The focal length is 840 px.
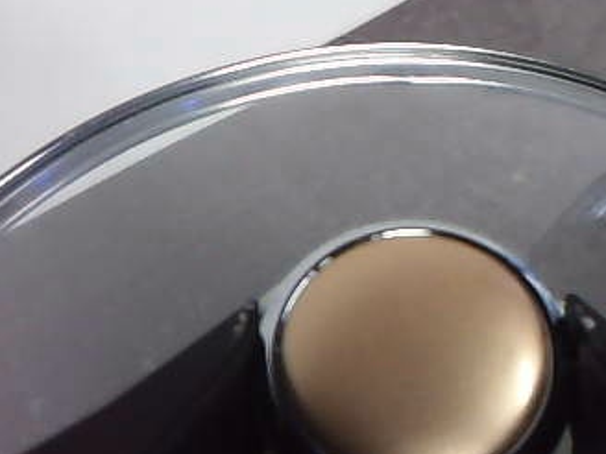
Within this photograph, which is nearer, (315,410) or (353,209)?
(315,410)

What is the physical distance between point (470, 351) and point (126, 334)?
0.361 ft

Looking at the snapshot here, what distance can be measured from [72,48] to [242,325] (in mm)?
659

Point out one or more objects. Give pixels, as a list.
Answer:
- glass lid (178, 192)

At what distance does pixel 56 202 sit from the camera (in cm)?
19.8

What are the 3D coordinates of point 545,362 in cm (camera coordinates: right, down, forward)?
(3.1, 1.8, 10.7)

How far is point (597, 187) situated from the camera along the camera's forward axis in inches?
7.82

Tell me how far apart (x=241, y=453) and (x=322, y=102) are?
11.4 centimetres

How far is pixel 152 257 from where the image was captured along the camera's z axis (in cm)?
20.4

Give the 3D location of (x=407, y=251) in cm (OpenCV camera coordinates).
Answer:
(1.4, 0.4, 11.7)

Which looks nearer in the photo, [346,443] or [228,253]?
[346,443]

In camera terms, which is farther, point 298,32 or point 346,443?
point 298,32

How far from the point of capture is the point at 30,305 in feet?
0.64

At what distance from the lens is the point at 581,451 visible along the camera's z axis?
114 millimetres

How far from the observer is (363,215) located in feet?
0.68

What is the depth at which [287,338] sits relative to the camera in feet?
0.37

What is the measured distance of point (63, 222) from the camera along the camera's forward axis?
19.9 cm

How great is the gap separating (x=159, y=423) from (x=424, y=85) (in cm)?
13.8
